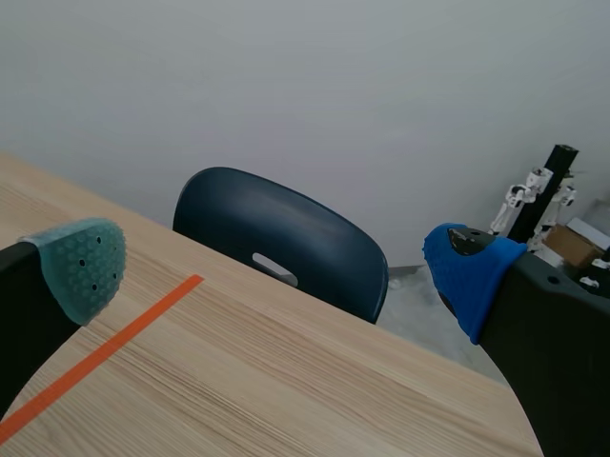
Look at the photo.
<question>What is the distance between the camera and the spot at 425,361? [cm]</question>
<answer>48.5cm.</answer>
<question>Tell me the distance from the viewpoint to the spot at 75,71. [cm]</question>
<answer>90.3cm.</answer>
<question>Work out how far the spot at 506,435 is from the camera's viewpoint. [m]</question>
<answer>0.416m.</answer>
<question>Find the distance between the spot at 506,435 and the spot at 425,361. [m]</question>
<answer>0.116m.</answer>
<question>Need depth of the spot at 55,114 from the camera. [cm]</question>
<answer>94.8cm.</answer>
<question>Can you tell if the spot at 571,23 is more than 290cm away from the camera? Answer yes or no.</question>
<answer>No.</answer>
